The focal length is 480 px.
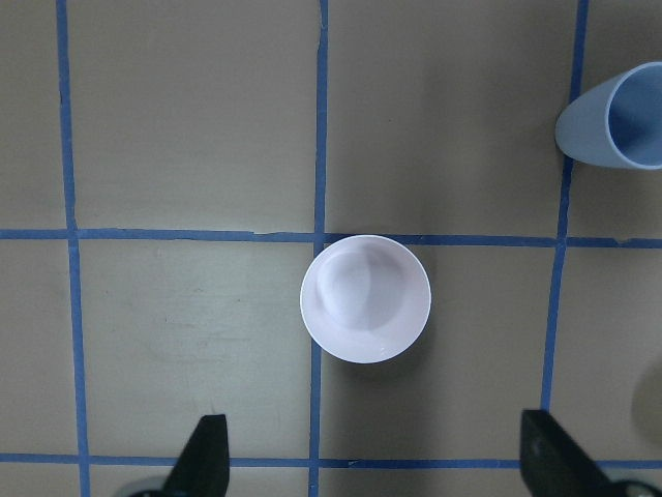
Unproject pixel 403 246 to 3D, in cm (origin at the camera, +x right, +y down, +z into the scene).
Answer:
(6.4, -0.3, 43.5)

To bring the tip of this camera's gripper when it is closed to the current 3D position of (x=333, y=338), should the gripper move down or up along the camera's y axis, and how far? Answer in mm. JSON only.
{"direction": "down", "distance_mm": 26}

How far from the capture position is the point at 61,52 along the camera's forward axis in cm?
44.4

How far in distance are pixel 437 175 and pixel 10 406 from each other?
0.49 metres

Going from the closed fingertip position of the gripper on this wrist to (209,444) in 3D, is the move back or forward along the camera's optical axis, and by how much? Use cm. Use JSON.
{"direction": "back", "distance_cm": 3.4}

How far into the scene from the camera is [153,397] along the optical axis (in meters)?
0.49

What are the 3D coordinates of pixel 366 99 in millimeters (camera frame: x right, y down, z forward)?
(31, -143, 454)

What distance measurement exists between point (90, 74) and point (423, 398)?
454mm

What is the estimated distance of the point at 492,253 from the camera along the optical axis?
478 millimetres

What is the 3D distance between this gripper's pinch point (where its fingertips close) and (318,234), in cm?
32.1

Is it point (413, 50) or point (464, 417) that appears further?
point (464, 417)

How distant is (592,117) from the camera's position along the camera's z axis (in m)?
0.39

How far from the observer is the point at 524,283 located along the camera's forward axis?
483 millimetres

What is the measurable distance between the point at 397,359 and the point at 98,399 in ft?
1.02

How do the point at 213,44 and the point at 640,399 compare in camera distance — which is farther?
the point at 640,399

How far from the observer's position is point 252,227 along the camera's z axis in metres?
0.47

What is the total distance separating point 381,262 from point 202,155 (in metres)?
0.20

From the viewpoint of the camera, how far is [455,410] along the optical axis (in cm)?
50.1

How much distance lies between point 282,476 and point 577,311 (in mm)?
351

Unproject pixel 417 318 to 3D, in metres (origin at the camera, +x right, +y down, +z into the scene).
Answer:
(0.078, 0.063, 0.447)

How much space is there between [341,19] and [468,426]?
0.42m

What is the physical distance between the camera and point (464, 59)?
45.1cm

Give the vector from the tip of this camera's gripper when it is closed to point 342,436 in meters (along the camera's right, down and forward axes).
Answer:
(-0.003, 0.137, 0.342)

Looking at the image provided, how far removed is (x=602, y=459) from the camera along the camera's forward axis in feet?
1.68
